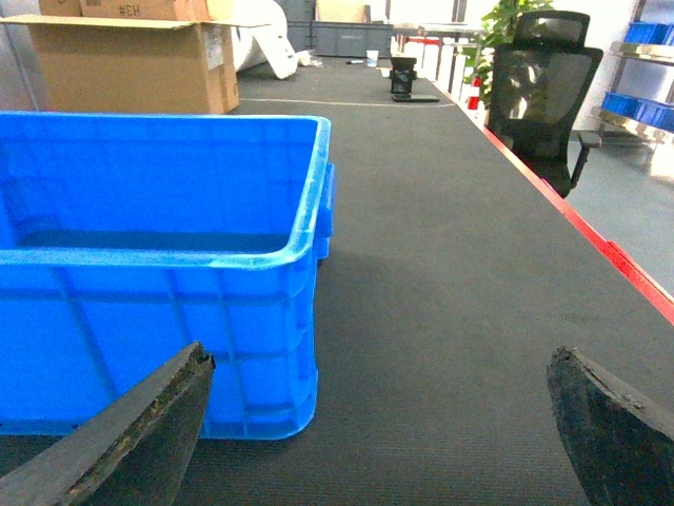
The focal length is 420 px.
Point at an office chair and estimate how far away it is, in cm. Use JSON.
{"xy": [542, 95], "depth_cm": 211.4}
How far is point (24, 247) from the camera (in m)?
0.539
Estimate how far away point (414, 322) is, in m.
0.448
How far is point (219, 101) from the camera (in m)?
1.197
